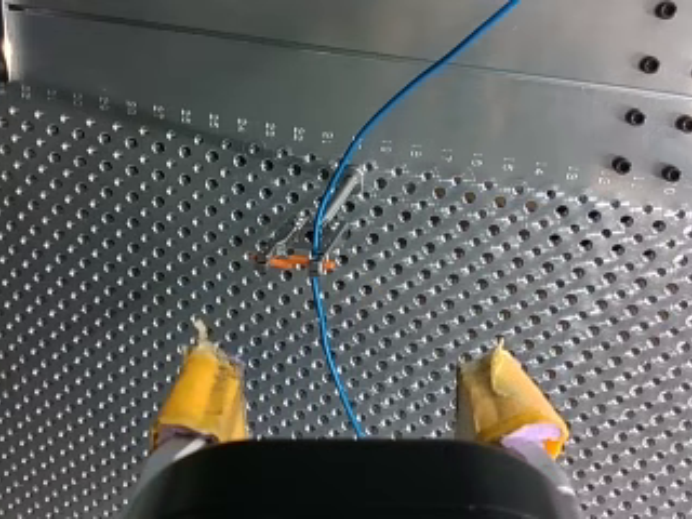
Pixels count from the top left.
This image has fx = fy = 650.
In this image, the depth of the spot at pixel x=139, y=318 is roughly 520 mm.
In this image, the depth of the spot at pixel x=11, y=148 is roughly 483 mm.
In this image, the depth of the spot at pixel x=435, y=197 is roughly 440 mm.
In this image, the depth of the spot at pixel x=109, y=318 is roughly 523 mm.
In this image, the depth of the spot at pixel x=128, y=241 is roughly 493 mm.
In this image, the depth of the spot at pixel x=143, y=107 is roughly 454 mm.
